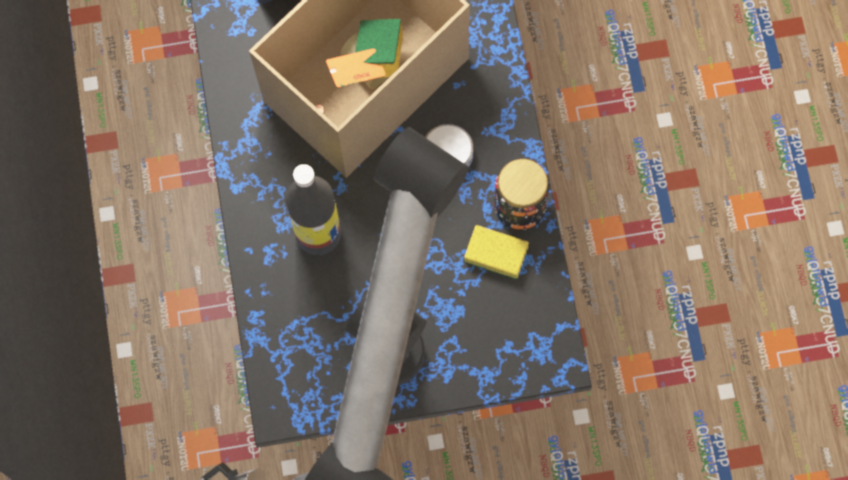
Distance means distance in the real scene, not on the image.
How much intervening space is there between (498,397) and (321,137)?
514 mm

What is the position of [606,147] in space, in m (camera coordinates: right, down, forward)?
(0.407, -0.206, 4.041)

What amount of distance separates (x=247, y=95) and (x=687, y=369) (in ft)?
4.207

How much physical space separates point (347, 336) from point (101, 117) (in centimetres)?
133.3

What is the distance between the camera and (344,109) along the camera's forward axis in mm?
3091

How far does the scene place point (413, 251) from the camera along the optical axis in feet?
7.718

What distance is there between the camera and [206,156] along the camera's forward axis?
159.52 inches

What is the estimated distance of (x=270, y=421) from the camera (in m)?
2.937

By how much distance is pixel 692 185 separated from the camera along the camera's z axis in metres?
4.011

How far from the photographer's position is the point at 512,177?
2918 millimetres

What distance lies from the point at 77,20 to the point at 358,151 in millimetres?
1386

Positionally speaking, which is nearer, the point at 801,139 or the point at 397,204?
the point at 397,204

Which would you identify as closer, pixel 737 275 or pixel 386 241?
pixel 386 241

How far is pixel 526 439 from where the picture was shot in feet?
12.631

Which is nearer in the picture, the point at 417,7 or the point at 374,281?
the point at 374,281

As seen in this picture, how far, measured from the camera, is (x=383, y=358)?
2354mm

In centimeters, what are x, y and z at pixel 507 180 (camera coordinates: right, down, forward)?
(13.4, -9.6, 291.7)
